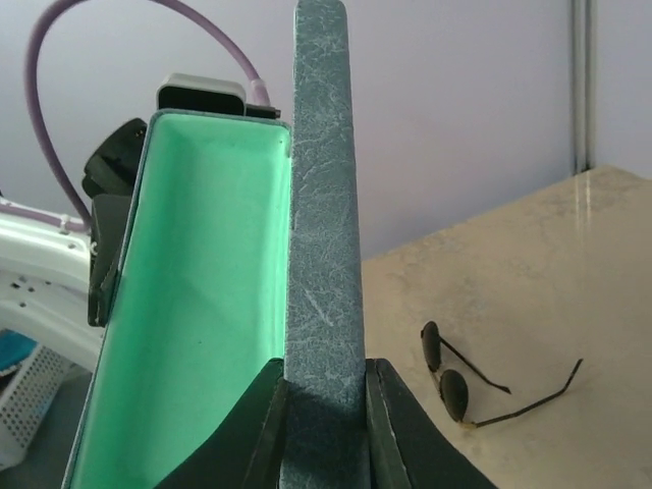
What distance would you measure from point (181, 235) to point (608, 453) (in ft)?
1.41

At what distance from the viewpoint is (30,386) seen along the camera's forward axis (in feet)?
2.05

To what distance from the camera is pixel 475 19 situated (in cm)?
63.2

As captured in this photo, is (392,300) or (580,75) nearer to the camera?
(392,300)

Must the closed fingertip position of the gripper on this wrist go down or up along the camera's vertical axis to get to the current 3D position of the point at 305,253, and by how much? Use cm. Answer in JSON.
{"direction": "up", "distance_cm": 3.1}

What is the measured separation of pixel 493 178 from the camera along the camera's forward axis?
30.51 inches

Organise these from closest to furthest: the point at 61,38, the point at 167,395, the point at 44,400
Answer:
the point at 167,395, the point at 61,38, the point at 44,400

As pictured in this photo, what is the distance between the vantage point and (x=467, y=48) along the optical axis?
0.65 metres

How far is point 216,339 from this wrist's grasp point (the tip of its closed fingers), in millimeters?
65

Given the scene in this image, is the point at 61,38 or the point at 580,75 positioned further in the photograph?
the point at 580,75

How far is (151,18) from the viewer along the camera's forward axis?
54.0 centimetres

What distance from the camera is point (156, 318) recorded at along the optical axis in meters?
0.15

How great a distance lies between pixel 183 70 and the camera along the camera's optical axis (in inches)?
22.77

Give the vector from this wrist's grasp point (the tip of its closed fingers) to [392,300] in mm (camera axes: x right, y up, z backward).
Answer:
(106, -59, -544)

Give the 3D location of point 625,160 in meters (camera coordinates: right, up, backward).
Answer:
(0.533, 0.146, -0.703)

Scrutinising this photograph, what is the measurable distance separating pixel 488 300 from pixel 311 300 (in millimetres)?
544

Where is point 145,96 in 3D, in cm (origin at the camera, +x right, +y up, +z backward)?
(-26.7, 21.6, -58.4)

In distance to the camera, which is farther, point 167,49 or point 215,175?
point 167,49

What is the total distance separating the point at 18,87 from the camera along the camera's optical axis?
54.8cm

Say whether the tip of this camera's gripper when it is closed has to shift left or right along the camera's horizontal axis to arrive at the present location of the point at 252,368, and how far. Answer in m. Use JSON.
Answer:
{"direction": "left", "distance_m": 0.027}

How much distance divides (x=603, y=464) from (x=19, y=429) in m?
0.76

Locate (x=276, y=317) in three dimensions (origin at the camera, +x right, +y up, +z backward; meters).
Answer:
(-0.019, -0.028, -0.150)

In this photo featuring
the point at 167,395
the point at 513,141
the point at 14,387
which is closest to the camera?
the point at 167,395

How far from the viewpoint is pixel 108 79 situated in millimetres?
566

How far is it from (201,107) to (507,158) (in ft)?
2.31

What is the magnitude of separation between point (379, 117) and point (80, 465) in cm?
64.8

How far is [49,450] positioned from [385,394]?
0.74m
